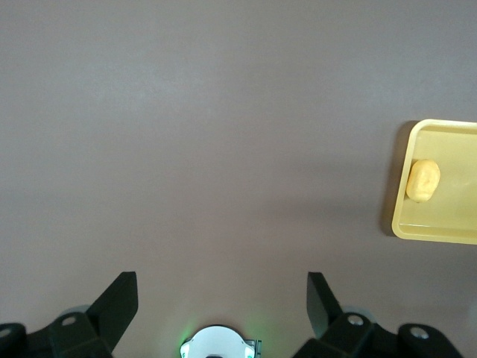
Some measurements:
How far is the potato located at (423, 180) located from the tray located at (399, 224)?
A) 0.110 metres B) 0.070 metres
A) 0.110 metres
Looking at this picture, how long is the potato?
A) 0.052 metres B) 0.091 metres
B) 0.091 metres
